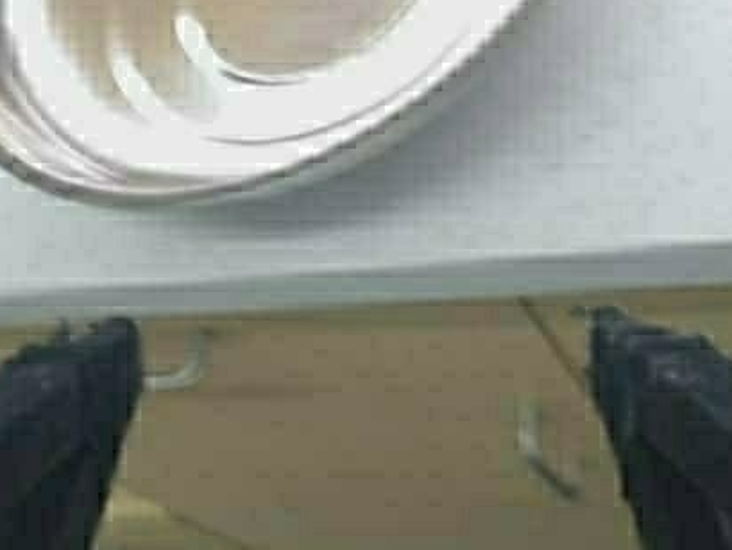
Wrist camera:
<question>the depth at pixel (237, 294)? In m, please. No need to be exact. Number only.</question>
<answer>0.43</answer>
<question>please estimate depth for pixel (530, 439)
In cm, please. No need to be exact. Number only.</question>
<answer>65</answer>
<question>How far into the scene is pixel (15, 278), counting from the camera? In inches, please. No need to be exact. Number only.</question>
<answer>19</answer>
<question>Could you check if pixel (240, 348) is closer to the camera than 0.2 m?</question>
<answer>No.</answer>
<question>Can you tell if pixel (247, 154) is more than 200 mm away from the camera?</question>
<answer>Yes.</answer>
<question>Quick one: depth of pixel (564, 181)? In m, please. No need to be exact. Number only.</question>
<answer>0.39</answer>
